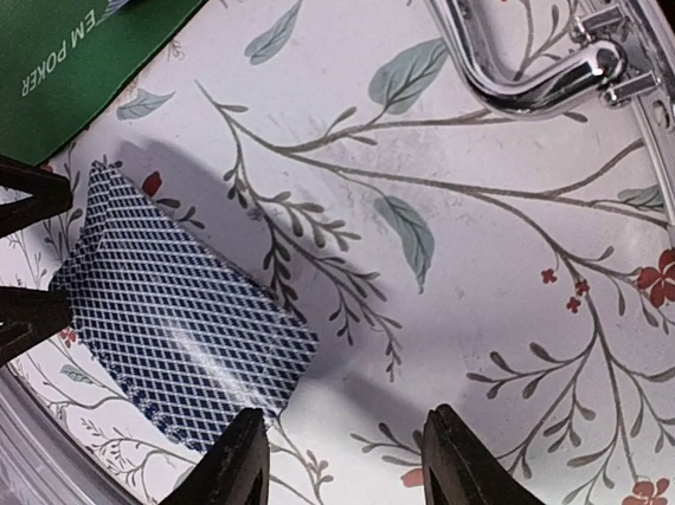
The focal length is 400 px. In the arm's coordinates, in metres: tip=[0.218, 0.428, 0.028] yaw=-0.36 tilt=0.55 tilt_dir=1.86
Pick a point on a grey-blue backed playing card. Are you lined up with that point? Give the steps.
Grey-blue backed playing card: at (197, 344)
Spot straight below the gripper: (365, 397)
Gap right in the image ~ -0.042 m
Gap up in the image ~ 0.018 m
Image right, in the arm's axes = (cos(yaw), sin(yaw)) = (cos(-0.36), sin(-0.36)) = (0.936, -0.352)
Image up, in the arm's axes = (-sin(yaw), cos(yaw)) = (0.352, 0.936)
Move = gap right * image right + gap up * image up = -0.042 * (0.936, -0.352) + 0.018 * (0.352, 0.936) = (-0.033, 0.032) m
Goal = tip + move = (0.218, 0.428) + (-0.033, 0.032) = (0.185, 0.460) m
Distance to move = sqrt((-0.033)**2 + 0.032**2) = 0.046 m
Lined up (within 0.02 m)? 0.046 >= 0.02, so no
